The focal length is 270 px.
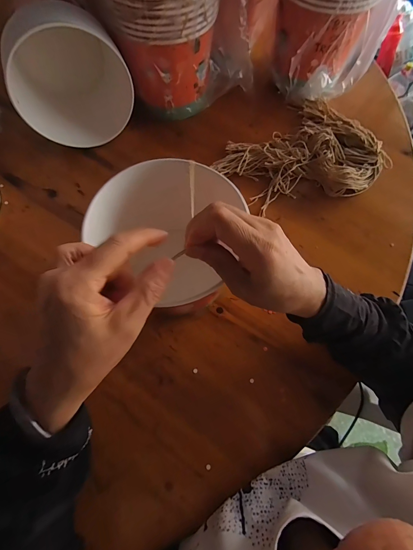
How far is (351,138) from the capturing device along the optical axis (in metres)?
0.449

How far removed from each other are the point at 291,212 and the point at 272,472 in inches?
13.71

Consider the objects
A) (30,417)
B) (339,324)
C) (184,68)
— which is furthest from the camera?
(184,68)

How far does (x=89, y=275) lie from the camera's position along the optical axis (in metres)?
0.166

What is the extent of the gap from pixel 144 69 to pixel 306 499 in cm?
57.8

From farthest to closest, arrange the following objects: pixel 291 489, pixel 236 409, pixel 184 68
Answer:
pixel 184 68 > pixel 236 409 > pixel 291 489

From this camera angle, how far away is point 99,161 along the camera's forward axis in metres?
0.463

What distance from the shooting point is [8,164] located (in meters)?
0.458

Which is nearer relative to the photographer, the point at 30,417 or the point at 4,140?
the point at 30,417

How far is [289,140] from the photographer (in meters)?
0.463

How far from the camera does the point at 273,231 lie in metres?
0.200

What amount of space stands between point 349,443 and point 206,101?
1.174 m

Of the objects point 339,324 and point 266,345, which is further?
point 266,345

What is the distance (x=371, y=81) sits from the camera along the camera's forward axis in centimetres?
50.6

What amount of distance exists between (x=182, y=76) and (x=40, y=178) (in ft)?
0.920

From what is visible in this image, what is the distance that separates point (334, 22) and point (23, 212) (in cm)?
55.0

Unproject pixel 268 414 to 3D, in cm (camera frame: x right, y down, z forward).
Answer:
(7.7, 17.2, 33.1)

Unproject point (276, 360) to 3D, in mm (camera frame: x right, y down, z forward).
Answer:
(91, 111, 351)

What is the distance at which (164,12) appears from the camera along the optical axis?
33.0 cm

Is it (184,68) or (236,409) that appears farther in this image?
(184,68)

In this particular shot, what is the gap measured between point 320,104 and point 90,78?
42.3cm

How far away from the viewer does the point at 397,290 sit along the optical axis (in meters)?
0.387

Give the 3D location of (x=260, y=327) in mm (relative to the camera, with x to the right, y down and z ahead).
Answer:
(74, 72, 365)
